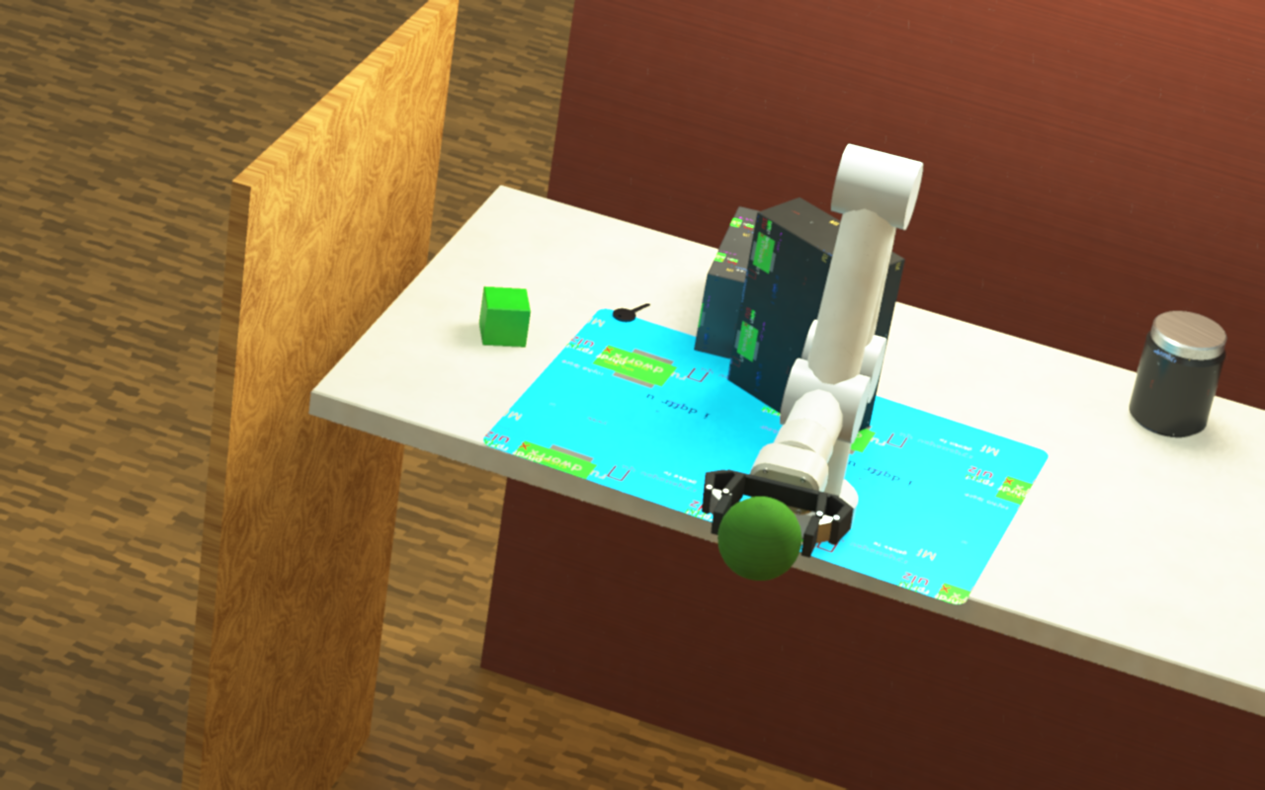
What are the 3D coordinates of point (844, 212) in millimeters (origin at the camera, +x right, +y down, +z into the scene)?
(191, -164, 2896)

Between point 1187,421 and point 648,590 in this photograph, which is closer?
point 1187,421

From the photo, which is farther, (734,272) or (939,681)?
(939,681)

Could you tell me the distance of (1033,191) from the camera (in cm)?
360.5

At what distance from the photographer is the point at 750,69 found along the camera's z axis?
3654 mm

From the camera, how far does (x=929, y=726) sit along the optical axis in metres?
3.991

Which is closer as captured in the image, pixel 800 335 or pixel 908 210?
pixel 908 210

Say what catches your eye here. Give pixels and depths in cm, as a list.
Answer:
- ball (759, 538): 271.2 cm
- key (628, 313): 337.2 cm

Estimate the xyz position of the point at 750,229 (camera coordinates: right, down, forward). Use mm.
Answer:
(124, -174, 3375)

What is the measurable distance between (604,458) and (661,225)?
27.92 inches

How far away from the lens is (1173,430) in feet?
10.847

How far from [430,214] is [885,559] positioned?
832 millimetres

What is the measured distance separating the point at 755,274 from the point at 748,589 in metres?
0.853

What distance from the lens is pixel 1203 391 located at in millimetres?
3287

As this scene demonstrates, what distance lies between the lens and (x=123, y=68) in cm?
549.1

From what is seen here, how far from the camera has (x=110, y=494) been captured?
440.7 cm

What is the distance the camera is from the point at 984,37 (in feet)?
11.610

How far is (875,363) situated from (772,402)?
0.992 ft
